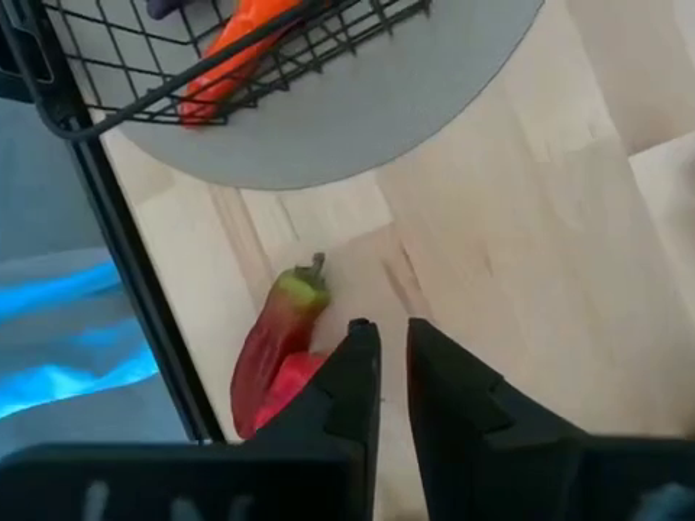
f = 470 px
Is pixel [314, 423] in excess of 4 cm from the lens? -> yes
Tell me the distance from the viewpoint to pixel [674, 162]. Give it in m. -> 0.256
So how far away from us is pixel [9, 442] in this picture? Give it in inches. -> 59.9
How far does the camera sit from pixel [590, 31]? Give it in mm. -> 261
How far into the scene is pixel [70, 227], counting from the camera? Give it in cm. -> 136.6
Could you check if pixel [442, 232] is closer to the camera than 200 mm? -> no
